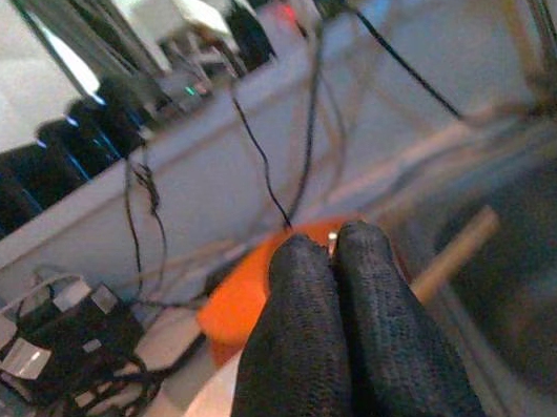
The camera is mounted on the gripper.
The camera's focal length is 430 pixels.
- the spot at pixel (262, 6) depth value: 22.3 inches
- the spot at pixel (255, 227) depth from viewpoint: 23.8 inches
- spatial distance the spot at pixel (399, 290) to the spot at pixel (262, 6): 22.5 inches
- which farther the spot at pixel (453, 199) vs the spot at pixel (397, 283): the spot at pixel (453, 199)
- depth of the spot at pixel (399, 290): 2.7 inches
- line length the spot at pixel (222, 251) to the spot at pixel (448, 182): 12.8 inches
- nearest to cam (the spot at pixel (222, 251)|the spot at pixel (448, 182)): the spot at pixel (448, 182)
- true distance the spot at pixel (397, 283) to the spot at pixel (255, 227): 21.1 inches
